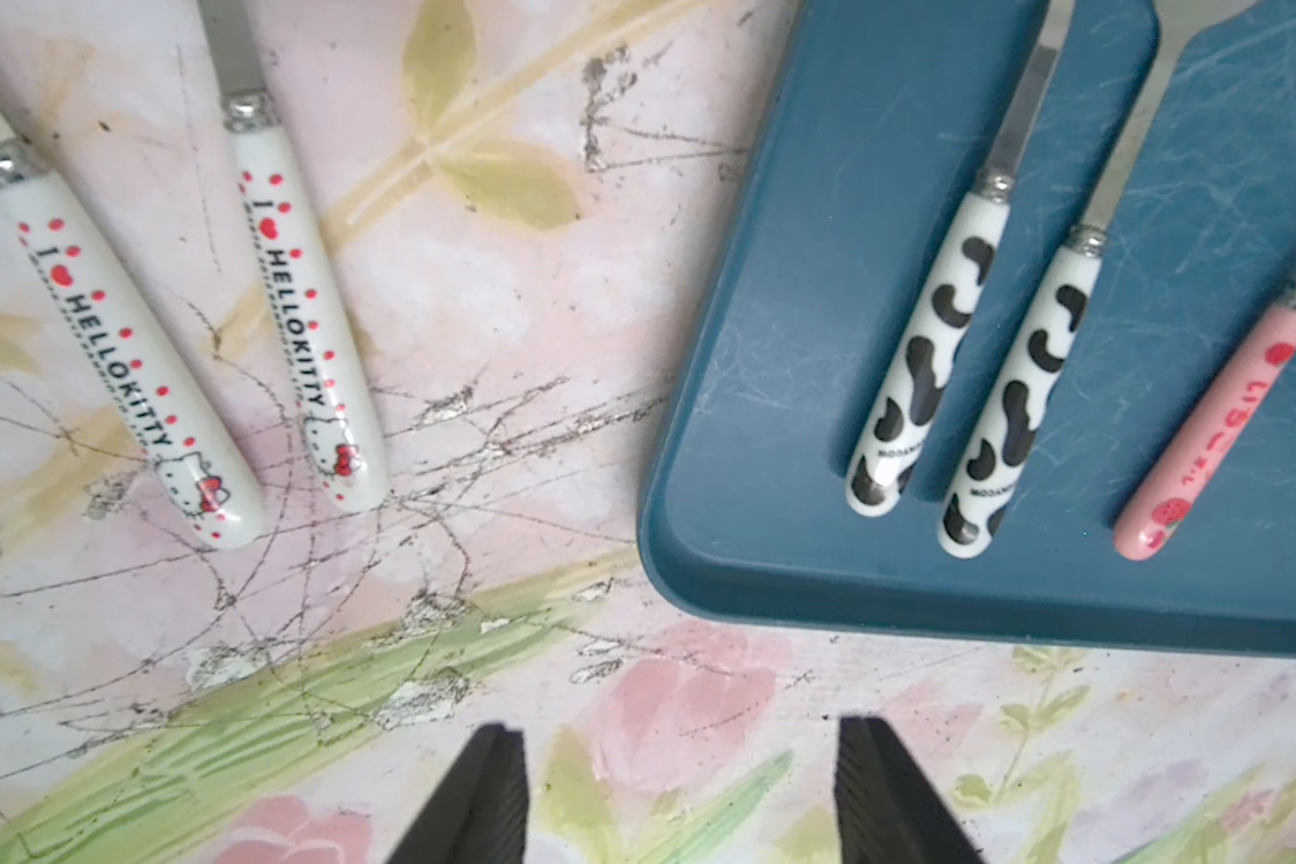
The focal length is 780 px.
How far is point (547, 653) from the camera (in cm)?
22.3
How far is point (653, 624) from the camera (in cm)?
22.7
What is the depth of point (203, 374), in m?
0.164
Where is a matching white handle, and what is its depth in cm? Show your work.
Location: (160, 404)
Edges: (27, 179), (246, 543)
Size in pixels = √((246 - 27)² + (543 - 179)²) = 425 px
Real size ≈ 7.9 cm
Depth = focal length · real size / size in pixels = 780 · 7.9 / 425 = 14.5 cm
